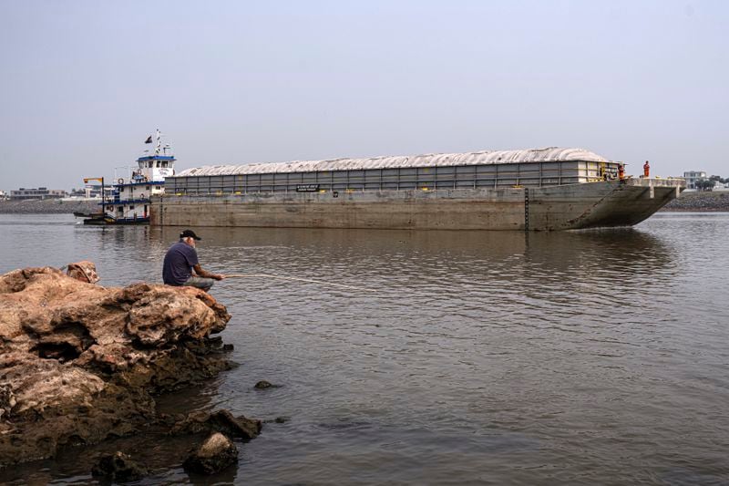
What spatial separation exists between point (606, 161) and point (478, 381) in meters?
43.7

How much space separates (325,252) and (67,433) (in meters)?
25.2

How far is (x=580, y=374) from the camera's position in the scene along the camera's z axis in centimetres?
1020

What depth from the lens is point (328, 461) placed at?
7.08 m

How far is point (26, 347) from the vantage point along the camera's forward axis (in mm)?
9672

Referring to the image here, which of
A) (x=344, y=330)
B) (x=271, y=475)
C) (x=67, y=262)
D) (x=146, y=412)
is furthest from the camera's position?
(x=67, y=262)

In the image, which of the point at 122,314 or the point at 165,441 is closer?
the point at 165,441

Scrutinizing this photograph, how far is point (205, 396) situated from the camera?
9547 mm

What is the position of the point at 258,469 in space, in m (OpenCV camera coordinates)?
(-1.23, 2.61, 6.95)

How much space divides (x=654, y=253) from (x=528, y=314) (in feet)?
60.9

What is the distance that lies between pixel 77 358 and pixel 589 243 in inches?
1235

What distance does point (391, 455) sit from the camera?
721 centimetres

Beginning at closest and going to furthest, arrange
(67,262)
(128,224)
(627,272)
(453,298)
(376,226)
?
(453,298)
(627,272)
(67,262)
(376,226)
(128,224)

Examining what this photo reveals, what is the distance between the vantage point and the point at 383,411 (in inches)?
340

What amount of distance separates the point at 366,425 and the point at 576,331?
693 cm

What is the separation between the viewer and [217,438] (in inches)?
283

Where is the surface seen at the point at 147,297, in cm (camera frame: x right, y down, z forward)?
(-373, 94, 1033)

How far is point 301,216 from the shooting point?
190 ft

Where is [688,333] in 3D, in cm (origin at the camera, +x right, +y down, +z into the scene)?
(694, 193, 1291)

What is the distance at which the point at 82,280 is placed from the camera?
47.0ft

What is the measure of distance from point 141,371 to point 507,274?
15762 mm

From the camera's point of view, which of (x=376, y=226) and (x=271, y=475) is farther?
(x=376, y=226)

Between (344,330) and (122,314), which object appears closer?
(122,314)
